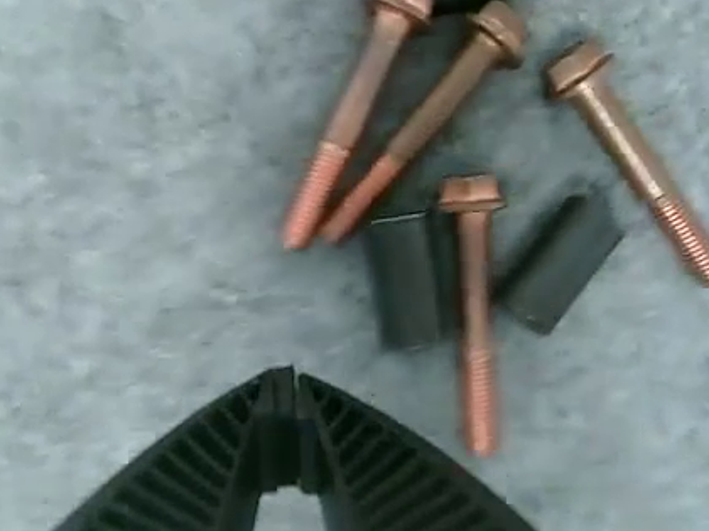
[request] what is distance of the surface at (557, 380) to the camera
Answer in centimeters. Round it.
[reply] ~21 cm
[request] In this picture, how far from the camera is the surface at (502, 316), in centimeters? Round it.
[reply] ~21 cm
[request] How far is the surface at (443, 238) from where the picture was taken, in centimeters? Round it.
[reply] ~20 cm
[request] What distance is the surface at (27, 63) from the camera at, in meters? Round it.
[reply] ~0.20 m
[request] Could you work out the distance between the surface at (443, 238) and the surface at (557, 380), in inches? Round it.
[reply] ~2 in
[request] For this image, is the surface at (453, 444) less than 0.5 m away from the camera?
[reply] yes
